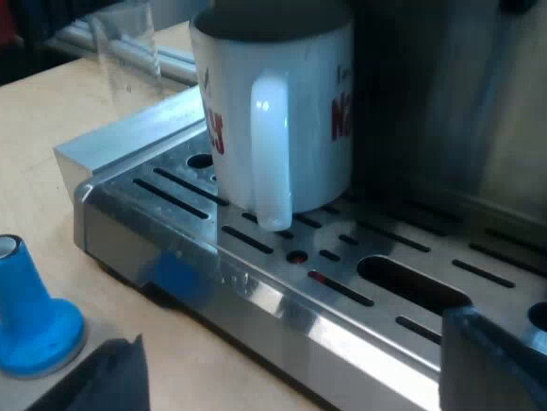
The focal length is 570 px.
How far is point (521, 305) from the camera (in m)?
0.249
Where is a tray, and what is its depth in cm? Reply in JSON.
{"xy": [256, 283], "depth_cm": 27.5}
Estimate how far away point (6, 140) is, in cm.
53.5
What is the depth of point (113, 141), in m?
0.407
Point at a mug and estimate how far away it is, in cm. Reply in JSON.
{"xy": [275, 104], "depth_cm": 24.5}
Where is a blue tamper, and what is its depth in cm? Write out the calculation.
Pixel: (24, 312)
Endpoints: (19, 237), (42, 374)
Apparent size = sqrt((42 - 19)^2 + (374 - 237)^2) = 139 px
Actual size ≈ 7.3 cm
Distance = focal length * actual size / apparent size = 570 * 7.3 / 139 = 29.9 cm
